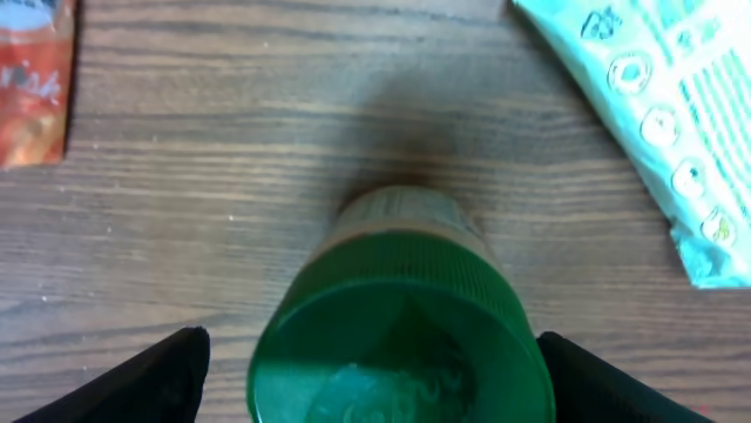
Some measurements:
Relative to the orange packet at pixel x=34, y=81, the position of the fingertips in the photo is lower.
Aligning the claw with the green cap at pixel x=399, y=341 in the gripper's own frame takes 5 millimetres right and 19 millimetres up.
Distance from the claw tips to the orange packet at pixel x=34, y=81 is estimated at 155 millimetres.
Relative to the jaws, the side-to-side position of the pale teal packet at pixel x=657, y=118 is 86 millimetres right.
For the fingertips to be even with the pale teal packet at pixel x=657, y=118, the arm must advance 44 millimetres.
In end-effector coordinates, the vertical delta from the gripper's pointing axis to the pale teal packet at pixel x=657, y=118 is 49 millimetres up.
